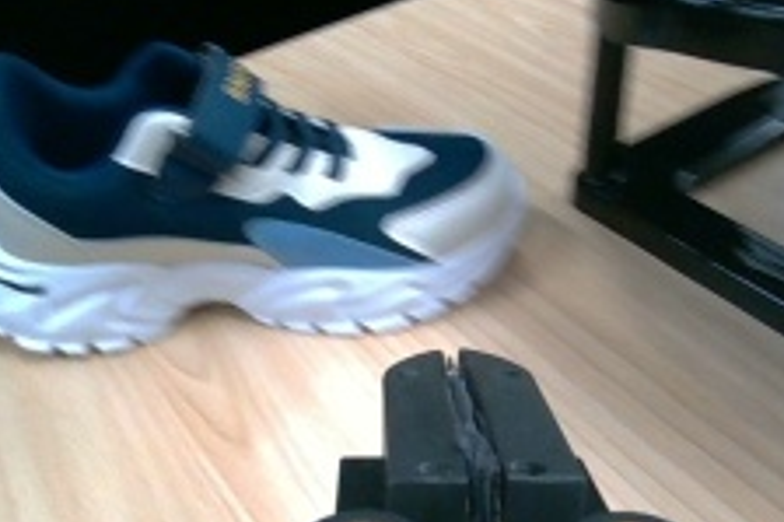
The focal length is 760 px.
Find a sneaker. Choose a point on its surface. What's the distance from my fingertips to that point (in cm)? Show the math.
Where the fingertips would meet: at (446, 428), depth ≈ 11.2 cm
Sneaker: at (183, 197), depth ≈ 26.4 cm
Ahead = object depth − fingertip depth = 26.4 − 11.2 = 15.2 cm
Right of the fingertips ≈ -7.9 cm
Down from the fingertips ≈ -6.9 cm
Total distance = √(ahead² + right² + down²) = √(15.2² + (-7.9)² + (-6.9)²) = 18.5 cm
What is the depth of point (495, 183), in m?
0.287
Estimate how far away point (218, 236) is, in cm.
27.8
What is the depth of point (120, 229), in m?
0.273
